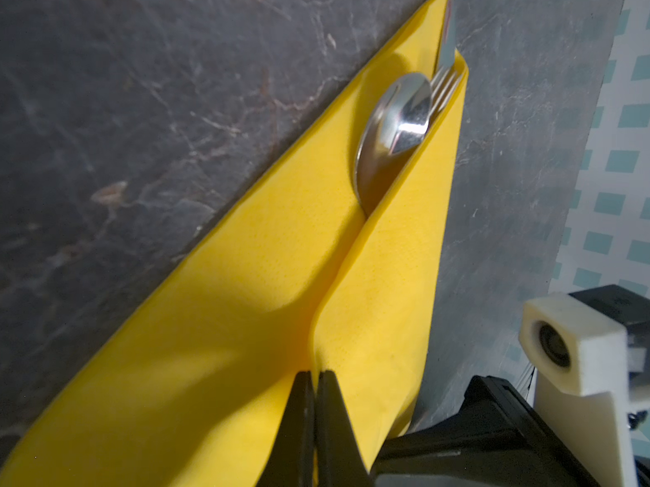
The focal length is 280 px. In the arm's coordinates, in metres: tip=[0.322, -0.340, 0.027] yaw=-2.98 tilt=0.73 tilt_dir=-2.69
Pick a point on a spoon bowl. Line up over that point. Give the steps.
Spoon bowl: at (398, 126)
Spot straight below the gripper: (285, 364)
Gap right in the picture: about 0.038 m
Gap up in the picture: about 0.080 m
Picture right, in the arm's axes = (cos(yaw), sin(yaw)) = (cos(-2.98), sin(-2.98)) = (-0.987, -0.161)
Picture up, in the arm's axes = (-sin(yaw), cos(yaw)) = (0.161, -0.987)
Move = gap right * picture right + gap up * picture up = 0.038 * (-0.987, -0.161) + 0.080 * (0.161, -0.987) = (-0.025, -0.085) m
Goal = tip + move = (0.322, -0.340) + (-0.025, -0.085) = (0.297, -0.425) m
Length of the move = sqrt((-0.025)^2 + (-0.085)^2) = 0.089 m
Lined up to begin with (within 0.02 m)? 0.089 >= 0.02, so no
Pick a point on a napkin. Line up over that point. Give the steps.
Napkin: at (255, 311)
Spot straight below the gripper: (285, 364)
Gap right in the picture: about -0.014 m
Gap up in the picture: about 0.030 m
Picture right, in the arm's axes = (cos(yaw), sin(yaw)) = (cos(-2.98), sin(-2.98)) = (-0.987, -0.161)
Picture up, in the arm's axes = (-sin(yaw), cos(yaw)) = (0.161, -0.987)
Move = gap right * picture right + gap up * picture up = -0.014 * (-0.987, -0.161) + 0.030 * (0.161, -0.987) = (0.019, -0.027) m
Goal = tip + move = (0.322, -0.340) + (0.019, -0.027) = (0.341, -0.367) m
Length of the move = sqrt(0.019^2 + (-0.027)^2) = 0.033 m
Lined up to begin with (within 0.02 m)? 0.033 >= 0.02, so no
